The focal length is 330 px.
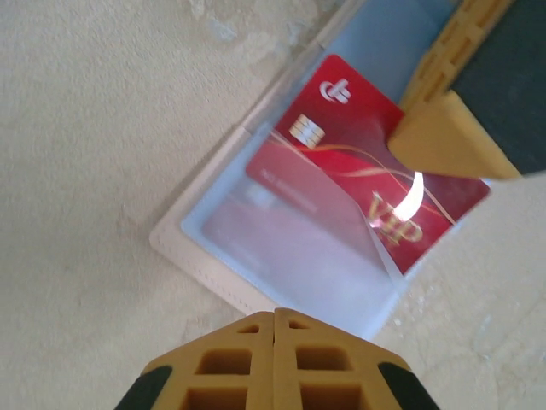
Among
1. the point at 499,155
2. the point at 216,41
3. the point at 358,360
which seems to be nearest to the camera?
the point at 358,360

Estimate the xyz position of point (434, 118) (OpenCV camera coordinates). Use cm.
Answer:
(4.9, -2.5, 9.8)

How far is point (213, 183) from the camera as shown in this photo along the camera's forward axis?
0.134 m

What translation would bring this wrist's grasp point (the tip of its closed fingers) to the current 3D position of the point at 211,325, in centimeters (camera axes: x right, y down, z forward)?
(-2.6, 1.9, 5.1)

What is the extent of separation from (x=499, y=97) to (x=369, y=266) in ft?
0.287

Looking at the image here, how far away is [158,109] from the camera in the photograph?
12.6cm

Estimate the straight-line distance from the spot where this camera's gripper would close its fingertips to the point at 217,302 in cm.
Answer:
5.6

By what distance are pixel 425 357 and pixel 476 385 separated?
0.128 feet

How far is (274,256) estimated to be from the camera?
0.144m

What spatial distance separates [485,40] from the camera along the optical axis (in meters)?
0.083

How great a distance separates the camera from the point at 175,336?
14.3cm

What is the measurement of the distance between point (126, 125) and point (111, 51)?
0.026 m

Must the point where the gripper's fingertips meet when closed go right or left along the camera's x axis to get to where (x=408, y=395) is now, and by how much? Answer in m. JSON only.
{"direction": "right", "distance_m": 0.022}

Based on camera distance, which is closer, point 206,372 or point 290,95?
point 206,372

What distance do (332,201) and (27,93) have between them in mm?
120

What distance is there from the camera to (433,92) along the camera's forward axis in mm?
103

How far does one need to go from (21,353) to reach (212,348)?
11.1 cm

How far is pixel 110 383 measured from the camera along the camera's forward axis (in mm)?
142

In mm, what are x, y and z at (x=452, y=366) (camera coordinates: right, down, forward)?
(97, 86, 174)

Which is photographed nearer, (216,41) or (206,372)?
(206,372)

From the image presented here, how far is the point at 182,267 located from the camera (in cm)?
13.8

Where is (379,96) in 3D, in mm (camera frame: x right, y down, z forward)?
(40, -39, 121)

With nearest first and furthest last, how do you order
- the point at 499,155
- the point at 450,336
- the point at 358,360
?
the point at 358,360 → the point at 499,155 → the point at 450,336

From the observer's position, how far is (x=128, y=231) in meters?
0.132

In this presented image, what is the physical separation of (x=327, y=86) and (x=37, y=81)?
103 mm

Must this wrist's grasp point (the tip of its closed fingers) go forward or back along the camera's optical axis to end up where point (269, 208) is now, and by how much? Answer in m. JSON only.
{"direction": "forward", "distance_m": 0.046}
